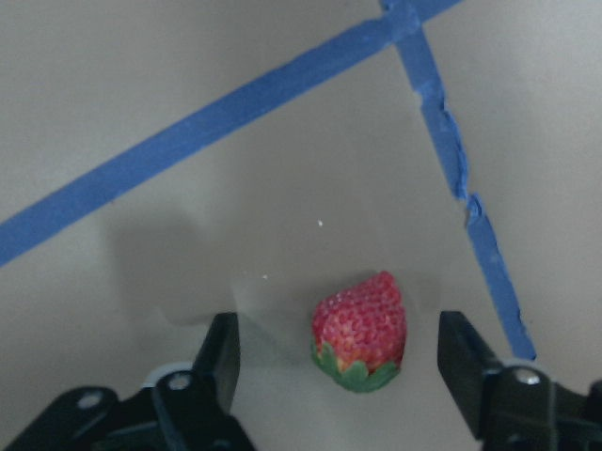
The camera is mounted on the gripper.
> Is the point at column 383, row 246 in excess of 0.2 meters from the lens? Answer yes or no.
No.
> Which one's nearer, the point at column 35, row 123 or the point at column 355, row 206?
The point at column 35, row 123.
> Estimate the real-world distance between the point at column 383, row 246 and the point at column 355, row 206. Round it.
0.02 meters.
